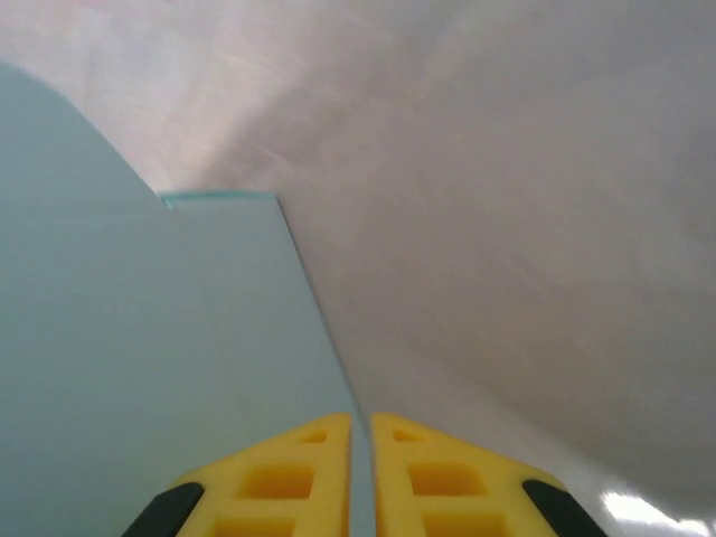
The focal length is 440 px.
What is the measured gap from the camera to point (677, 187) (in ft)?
0.247

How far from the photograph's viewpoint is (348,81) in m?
0.117

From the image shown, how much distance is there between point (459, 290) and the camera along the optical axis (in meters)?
0.105

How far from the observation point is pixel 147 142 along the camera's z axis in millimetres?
193

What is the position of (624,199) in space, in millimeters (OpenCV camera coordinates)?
(50, -13, 81)

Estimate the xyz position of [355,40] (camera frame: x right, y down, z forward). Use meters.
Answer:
(0.001, -0.060, 0.114)

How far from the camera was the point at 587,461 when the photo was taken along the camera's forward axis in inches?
3.61

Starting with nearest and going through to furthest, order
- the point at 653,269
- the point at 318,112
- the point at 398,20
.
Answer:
the point at 653,269 → the point at 398,20 → the point at 318,112

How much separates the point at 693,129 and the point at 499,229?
37 millimetres

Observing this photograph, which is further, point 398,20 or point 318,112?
point 318,112

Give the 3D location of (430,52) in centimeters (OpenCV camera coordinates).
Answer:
(1.8, -5.0, 10.1)

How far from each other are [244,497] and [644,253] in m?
0.080

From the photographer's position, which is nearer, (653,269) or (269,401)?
(653,269)

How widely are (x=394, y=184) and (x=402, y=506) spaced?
0.251 feet

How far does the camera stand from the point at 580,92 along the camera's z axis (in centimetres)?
8.2

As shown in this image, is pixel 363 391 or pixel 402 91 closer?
pixel 402 91

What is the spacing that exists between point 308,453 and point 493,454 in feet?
0.099

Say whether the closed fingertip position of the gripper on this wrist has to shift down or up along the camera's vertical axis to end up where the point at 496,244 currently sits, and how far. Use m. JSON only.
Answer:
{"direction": "up", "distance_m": 0.041}

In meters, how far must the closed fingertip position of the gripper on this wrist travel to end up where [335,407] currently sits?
0.038

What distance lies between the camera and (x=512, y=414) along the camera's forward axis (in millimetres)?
101

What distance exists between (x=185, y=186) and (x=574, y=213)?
146 millimetres

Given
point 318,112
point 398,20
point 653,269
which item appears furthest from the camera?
point 318,112

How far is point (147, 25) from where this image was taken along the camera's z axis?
0.178 metres

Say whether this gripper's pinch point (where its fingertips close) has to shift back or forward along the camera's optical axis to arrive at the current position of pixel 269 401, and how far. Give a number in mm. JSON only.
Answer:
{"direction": "forward", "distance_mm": 30}

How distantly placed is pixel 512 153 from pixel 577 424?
2.31 inches

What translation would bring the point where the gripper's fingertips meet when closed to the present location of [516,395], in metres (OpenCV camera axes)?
(0.036, -0.006, 0.007)

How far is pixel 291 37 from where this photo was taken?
0.420ft
